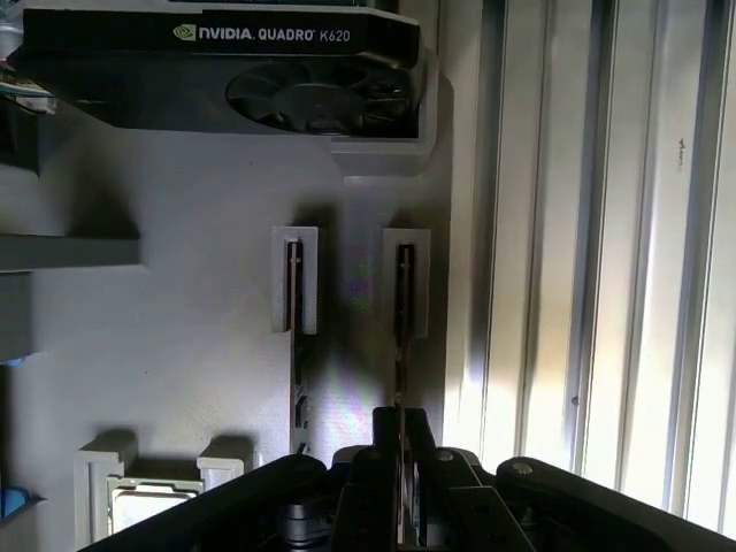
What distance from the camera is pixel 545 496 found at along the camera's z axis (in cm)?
9.4

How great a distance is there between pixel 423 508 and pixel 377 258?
87mm

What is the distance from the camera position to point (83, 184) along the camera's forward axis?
0.554 ft

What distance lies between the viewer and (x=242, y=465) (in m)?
0.164

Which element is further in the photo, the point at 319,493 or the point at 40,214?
the point at 40,214

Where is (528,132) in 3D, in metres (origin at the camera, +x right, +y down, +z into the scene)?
(0.058, -0.054, 0.166)

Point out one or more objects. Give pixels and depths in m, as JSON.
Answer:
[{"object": "ram", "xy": [403, 316], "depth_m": 0.153}]

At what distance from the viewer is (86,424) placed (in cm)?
17.7

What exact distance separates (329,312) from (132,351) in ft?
0.255

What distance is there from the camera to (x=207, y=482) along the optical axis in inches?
6.53

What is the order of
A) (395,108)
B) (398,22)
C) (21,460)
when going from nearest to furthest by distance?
1. (398,22)
2. (395,108)
3. (21,460)

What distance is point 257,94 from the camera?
0.113 m

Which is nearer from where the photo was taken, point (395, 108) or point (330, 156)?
point (395, 108)

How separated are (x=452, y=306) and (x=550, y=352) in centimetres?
4.2

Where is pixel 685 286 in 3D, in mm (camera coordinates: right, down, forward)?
(119, 2, 169)

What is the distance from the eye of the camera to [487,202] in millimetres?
169

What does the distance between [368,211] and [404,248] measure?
25 millimetres

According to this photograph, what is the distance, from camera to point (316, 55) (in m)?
0.093
